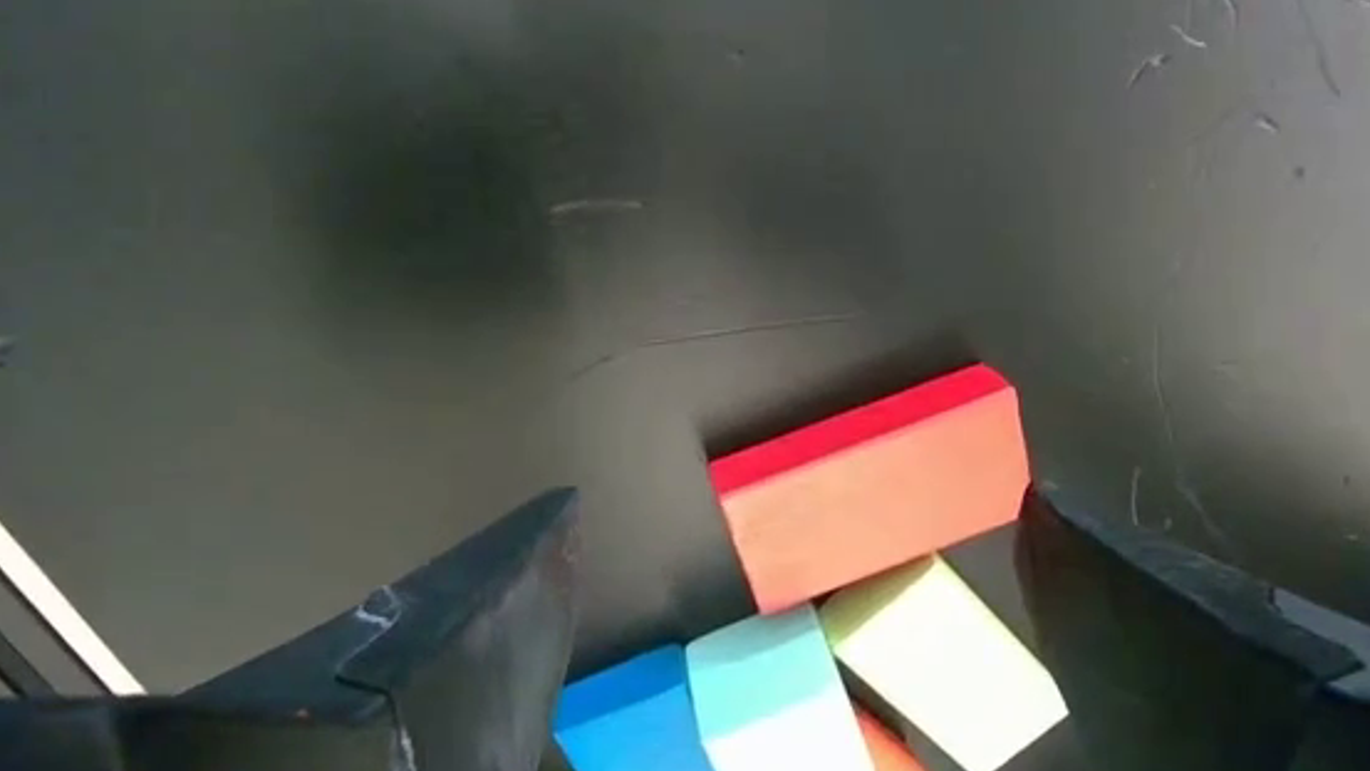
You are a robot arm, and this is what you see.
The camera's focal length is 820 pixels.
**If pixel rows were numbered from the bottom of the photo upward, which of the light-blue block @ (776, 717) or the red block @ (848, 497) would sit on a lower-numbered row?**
The light-blue block.

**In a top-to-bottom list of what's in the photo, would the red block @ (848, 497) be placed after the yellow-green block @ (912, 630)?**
No.

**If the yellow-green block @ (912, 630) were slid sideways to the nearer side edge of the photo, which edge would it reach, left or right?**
Right.

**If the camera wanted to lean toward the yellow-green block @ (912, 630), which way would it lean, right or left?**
Right.

